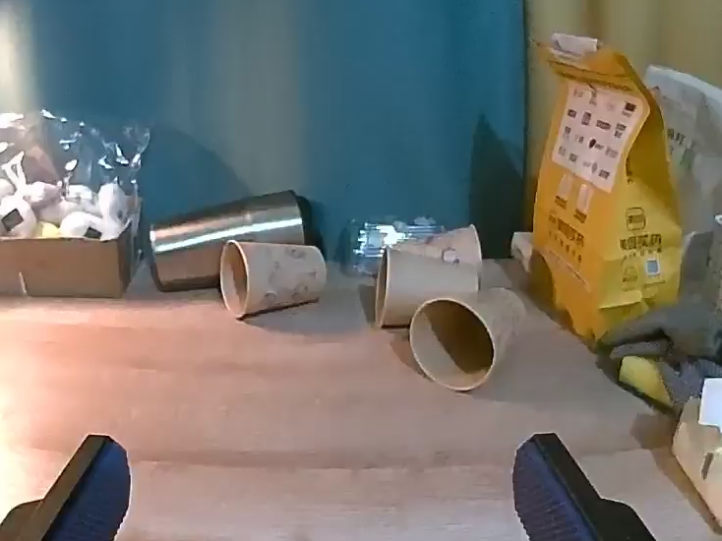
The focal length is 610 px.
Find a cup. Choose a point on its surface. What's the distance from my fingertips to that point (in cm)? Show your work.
Where the fingertips would meet: at (331, 447), depth ≈ 12.9 cm
Cup: at (261, 274), depth ≈ 53.0 cm
Forward = object depth - fingertip depth = 53.0 - 12.9 = 40.1 cm
Right of the fingertips ≈ -5.8 cm
Down from the fingertips ≈ -4.1 cm
Total distance = √(forward² + right² + down²) = √(40.1² + (-5.8)² + (-4.1)²) = 40.7 cm
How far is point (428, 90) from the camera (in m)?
0.624
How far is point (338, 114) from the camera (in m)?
0.632
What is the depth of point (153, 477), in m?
0.355
